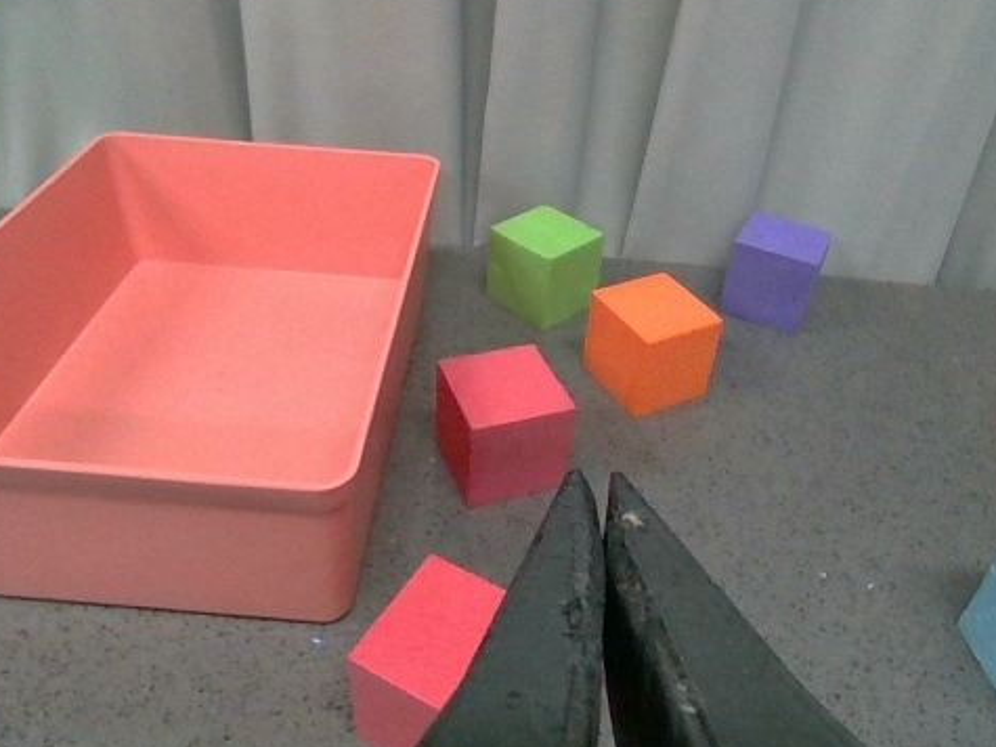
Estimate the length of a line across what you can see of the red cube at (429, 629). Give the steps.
Physical size ≈ 8.0 cm
Endpoints: (359, 737), (468, 572)
Apparent size = √((468 − 359)² + (737 − 572)²) = 198 px
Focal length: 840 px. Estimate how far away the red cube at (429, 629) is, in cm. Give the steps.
Distance = focal length × physical size ÷ apparent size = 840 × 8.0 ÷ 198 = 33.9 cm
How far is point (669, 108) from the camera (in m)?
0.632
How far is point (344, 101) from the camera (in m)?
0.656
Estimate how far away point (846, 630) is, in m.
0.413
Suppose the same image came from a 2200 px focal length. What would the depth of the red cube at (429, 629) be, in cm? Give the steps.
Distance = focal length × physical size ÷ apparent size = 2200 × 8.0 ÷ 198 = 88.9 cm
